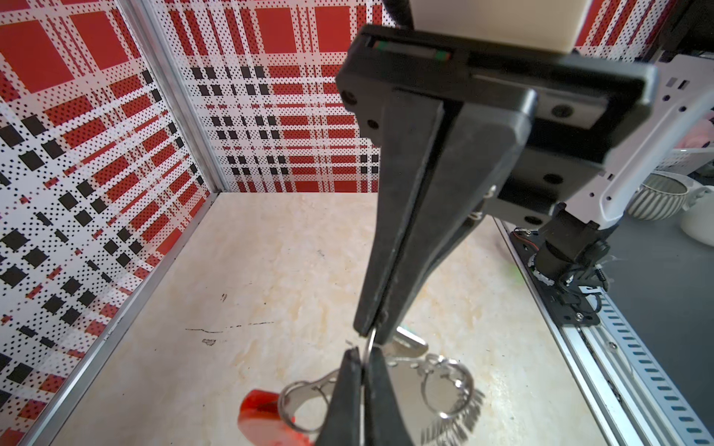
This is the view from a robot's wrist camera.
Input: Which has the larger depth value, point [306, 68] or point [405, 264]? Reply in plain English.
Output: Point [306, 68].
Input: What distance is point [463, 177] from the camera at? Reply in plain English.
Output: It's roughly 77 mm from the lens.
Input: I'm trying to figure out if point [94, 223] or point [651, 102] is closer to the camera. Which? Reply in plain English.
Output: Pretty sure it's point [651, 102].
